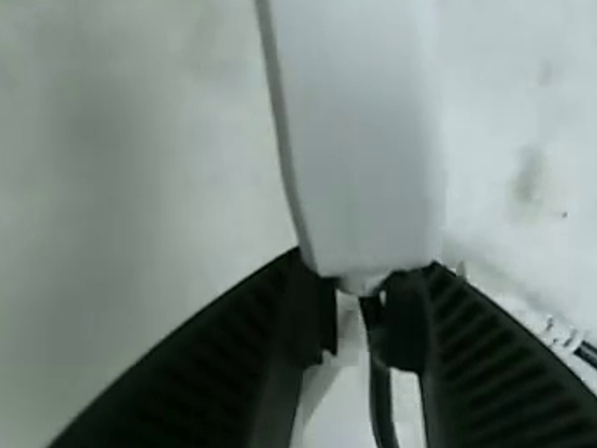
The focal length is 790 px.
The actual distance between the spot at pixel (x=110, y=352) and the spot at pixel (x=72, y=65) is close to 9cm.
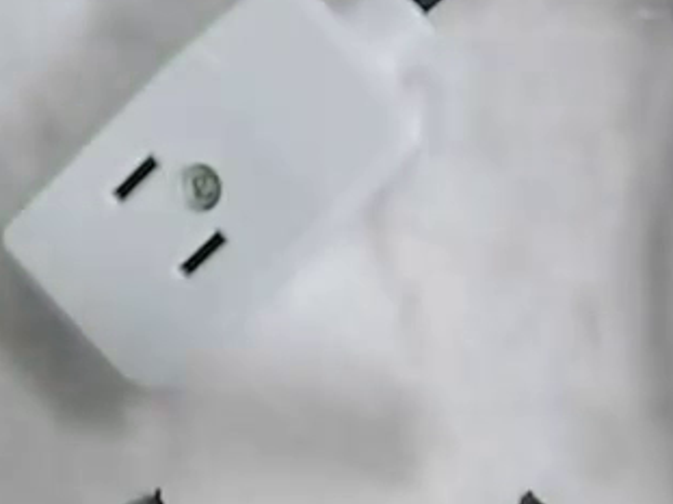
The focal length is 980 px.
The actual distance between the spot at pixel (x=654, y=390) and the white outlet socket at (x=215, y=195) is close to 6cm.
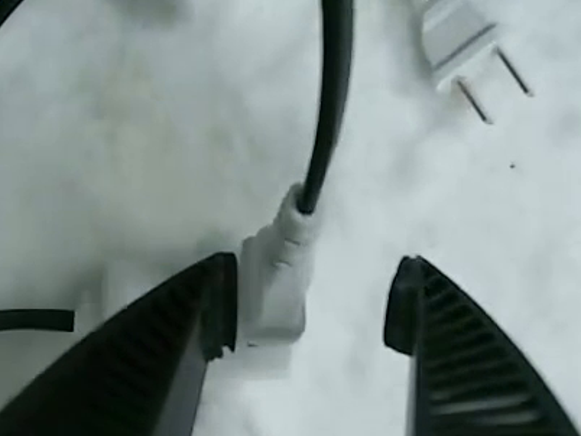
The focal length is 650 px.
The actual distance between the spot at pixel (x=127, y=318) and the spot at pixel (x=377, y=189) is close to 9cm.
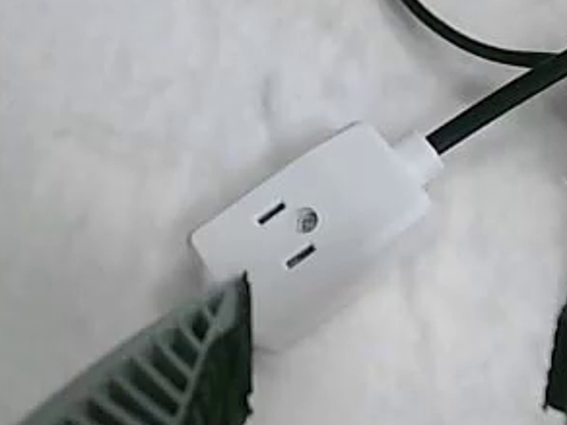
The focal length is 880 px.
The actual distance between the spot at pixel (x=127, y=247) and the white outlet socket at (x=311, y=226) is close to 5cm.
